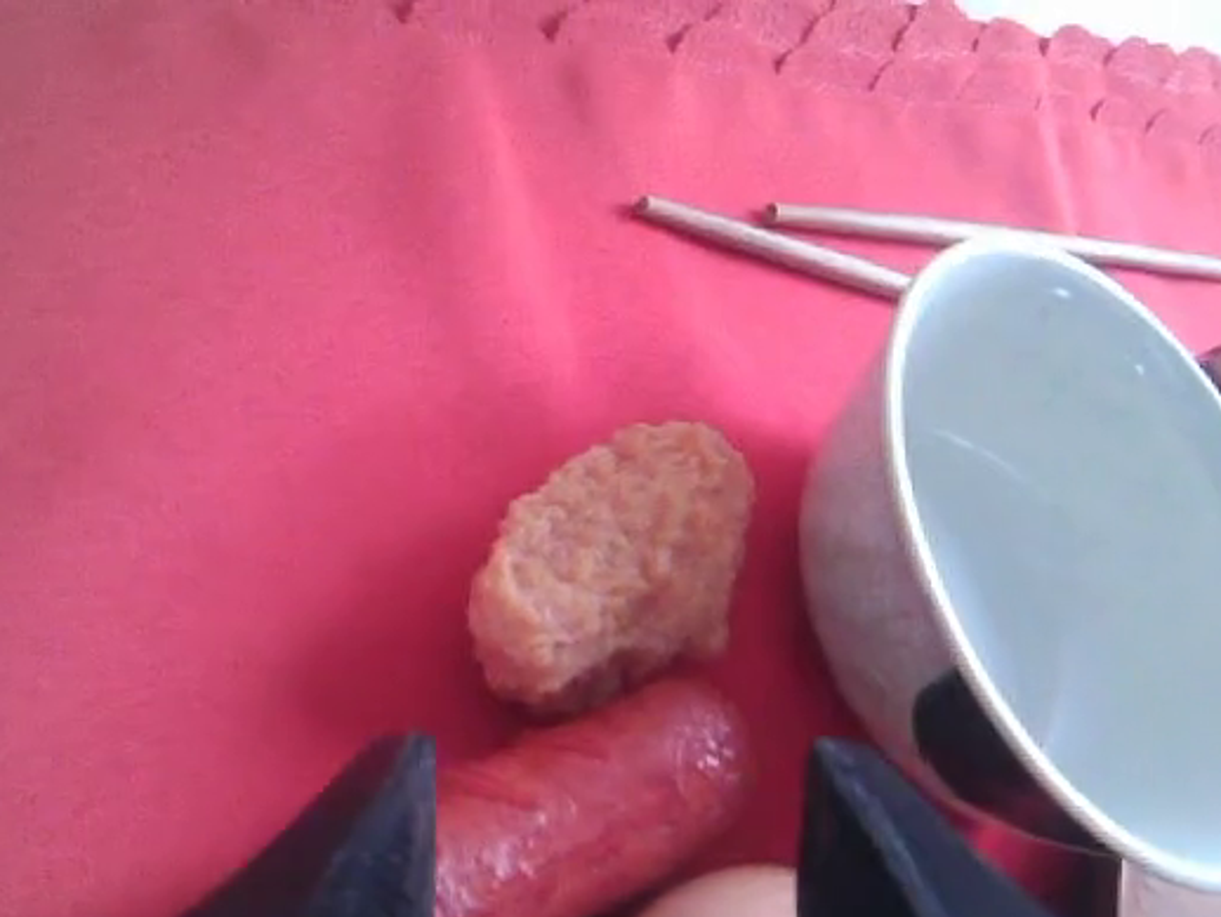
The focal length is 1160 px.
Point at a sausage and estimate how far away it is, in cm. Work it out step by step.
Pixel: (576, 814)
Endpoints: (504, 745), (611, 909)
Apparent size = sqrt((611 - 504)**2 + (909 - 745)**2) = 196 px
Physical size ~ 2.8 cm
Distance = focal length * physical size / apparent size = 1160 * 2.8 / 196 = 16.6 cm
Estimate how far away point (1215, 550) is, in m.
0.260
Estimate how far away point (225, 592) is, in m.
0.171
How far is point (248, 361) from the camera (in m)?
0.187
